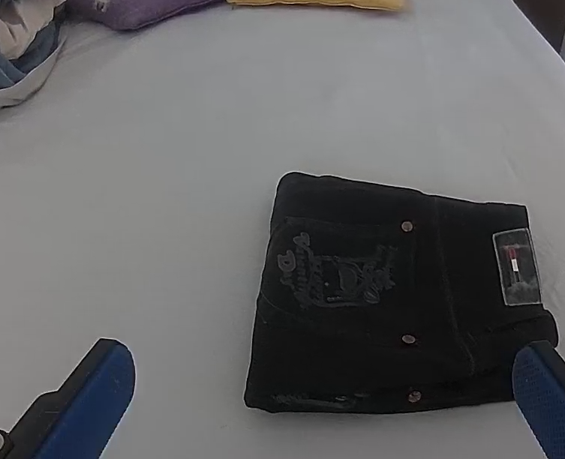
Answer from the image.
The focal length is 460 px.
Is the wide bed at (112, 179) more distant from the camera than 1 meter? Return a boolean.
false
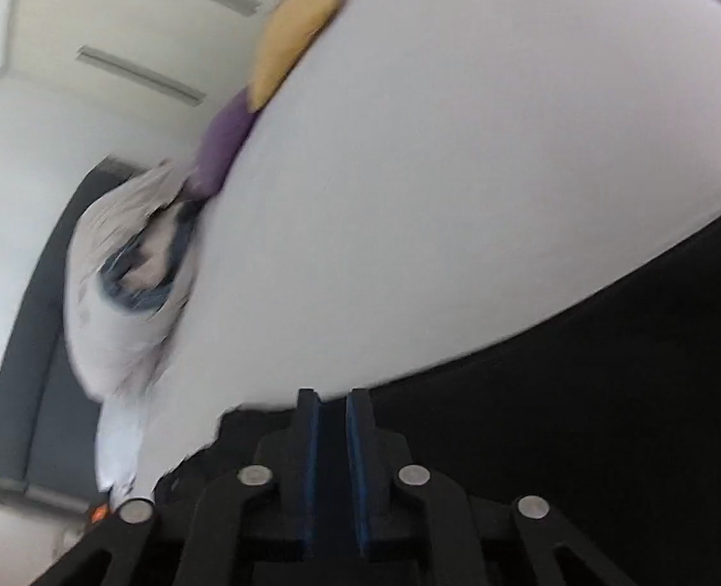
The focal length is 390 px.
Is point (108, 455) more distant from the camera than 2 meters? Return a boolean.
false
